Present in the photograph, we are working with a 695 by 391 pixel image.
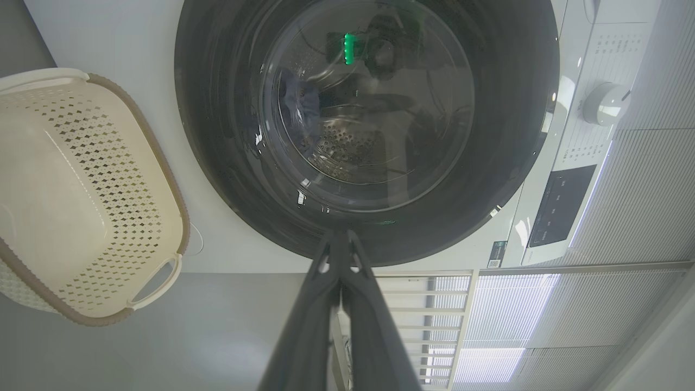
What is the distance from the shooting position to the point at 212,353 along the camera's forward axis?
2.294 ft

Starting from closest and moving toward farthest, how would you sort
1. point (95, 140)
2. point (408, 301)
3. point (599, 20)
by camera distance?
point (599, 20) < point (95, 140) < point (408, 301)

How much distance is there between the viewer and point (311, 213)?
430 millimetres

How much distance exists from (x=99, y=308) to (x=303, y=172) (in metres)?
0.329

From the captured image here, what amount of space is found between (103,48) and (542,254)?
762 millimetres

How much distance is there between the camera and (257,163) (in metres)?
0.391

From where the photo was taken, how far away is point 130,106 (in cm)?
36.7

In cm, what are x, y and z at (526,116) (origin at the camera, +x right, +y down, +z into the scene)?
(21.6, -8.7, 31.2)

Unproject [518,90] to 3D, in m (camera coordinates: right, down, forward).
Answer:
(0.199, -0.114, 0.300)

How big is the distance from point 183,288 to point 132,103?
0.439 metres

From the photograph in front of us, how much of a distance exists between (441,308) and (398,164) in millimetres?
1469

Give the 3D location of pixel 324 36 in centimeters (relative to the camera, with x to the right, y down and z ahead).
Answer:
(-2.9, -20.0, 34.2)

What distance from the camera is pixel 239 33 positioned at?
0.985 feet

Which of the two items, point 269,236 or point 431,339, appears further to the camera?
point 431,339

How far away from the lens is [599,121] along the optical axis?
0.333m

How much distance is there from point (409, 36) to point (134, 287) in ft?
1.684

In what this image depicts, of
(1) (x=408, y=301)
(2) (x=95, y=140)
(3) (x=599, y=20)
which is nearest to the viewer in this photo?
(3) (x=599, y=20)

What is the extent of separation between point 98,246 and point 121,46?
0.322m

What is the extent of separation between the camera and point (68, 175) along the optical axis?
391 millimetres

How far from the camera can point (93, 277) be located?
380 millimetres

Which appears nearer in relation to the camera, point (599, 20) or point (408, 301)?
point (599, 20)

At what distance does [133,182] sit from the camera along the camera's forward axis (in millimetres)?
424

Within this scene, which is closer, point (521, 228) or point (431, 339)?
point (521, 228)
